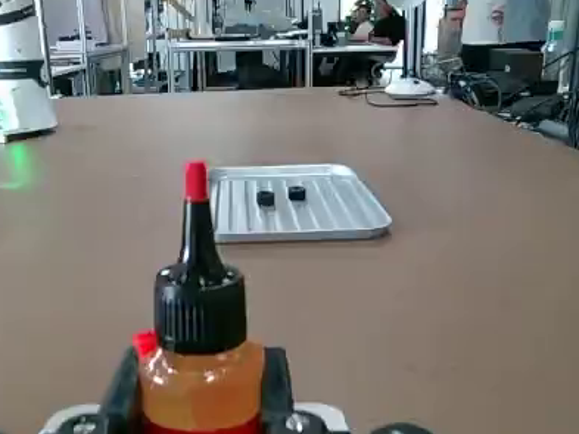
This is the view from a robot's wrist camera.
Prompt: How far is the point at <173, 109> from where the picture was taken in centimeters? A rough figure will do.
Response: Its depth is about 142 centimetres.

Prompt: What distance is there between the oil @ <196, 370> and the point at <173, 109> in centimeters? A rough figure will do.
Response: Around 136 centimetres.

Prompt: How much distance separates the camera from the oil @ <196, 370> in centimeters? A rough figure will do.
Response: Estimated at 13 centimetres.

Prompt: What distance is the point at <221, 106> from the camera at in centimeters? A rough figure will do.
Response: It's 146 centimetres away.

Prompt: Which of these is closer to the viewer: the point at <457, 269> or the point at <2, 55>?
Response: The point at <457, 269> is closer.

Prompt: Is the point at <249, 346> more than 20 centimetres from where the picture was taken?
Response: nope

Prompt: From where this photo was taken, how far away is the point at <346, 269> in centimeters? A rough figure will do.
Response: 51 centimetres from the camera.

Prompt: Give me the direct distance from the point at <346, 269> to the point at <457, 269>. (in centimeters) A rough figure will do.
Response: The distance is about 9 centimetres.

